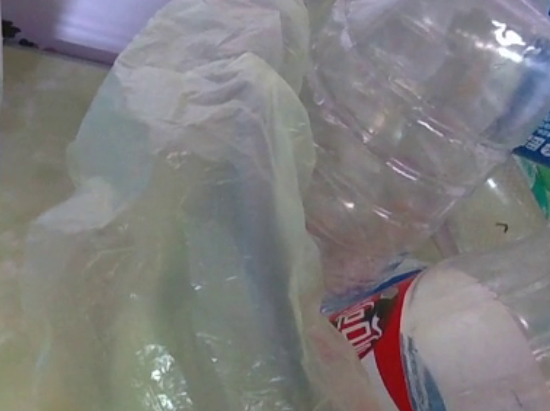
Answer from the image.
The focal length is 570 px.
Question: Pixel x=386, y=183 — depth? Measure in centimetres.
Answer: 18.9 centimetres

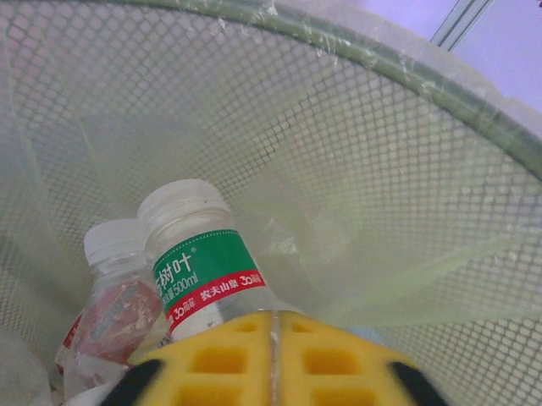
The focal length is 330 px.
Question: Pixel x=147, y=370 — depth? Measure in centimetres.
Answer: 6.0 centimetres

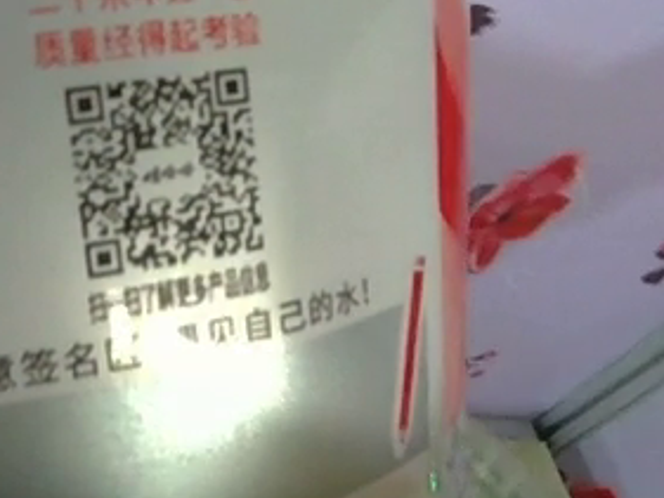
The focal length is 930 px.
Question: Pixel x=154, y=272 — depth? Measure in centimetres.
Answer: 5.9 centimetres

